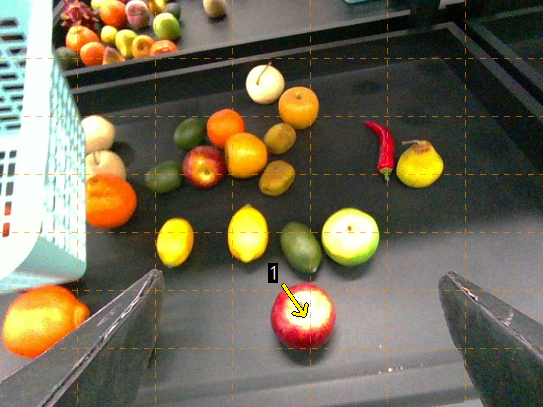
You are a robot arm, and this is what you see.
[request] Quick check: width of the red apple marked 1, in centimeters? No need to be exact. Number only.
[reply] 8
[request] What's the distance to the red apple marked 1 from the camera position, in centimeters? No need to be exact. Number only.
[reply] 42
